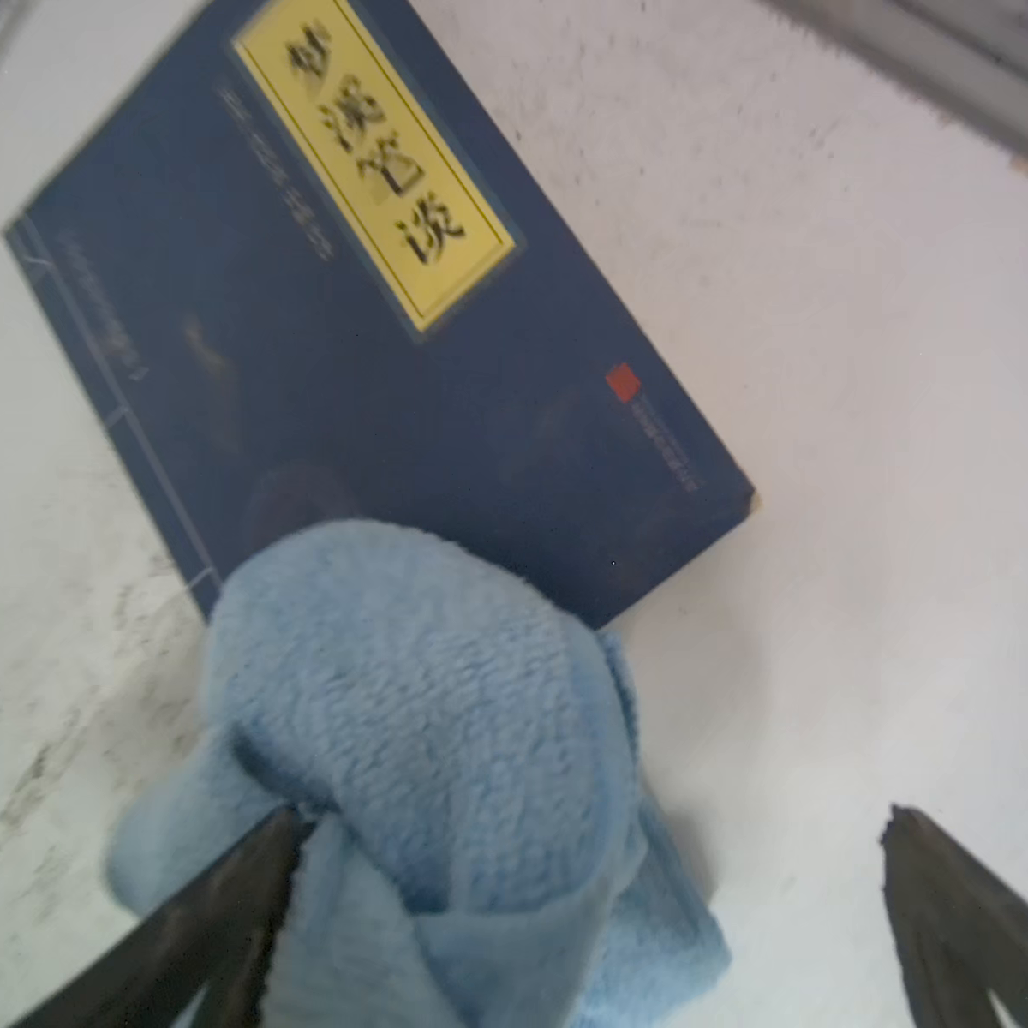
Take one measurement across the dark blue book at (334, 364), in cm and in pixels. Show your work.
True size ≈ 12.9 cm
Edges: (144, 501), (554, 208)
Size in pixels = sqrt((554 - 144)^2 + (501 - 208)^2) = 504 px
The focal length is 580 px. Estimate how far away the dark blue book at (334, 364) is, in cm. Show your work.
Distance = focal length * true size / size in pixels = 580 * 12.9 / 504 = 14.8 cm
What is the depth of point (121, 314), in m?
0.158
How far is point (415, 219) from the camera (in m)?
0.143
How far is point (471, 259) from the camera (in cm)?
14.0
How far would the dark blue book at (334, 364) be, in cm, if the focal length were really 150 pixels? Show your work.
Distance = focal length * true size / size in pixels = 150 * 12.9 / 504 = 3.8 cm
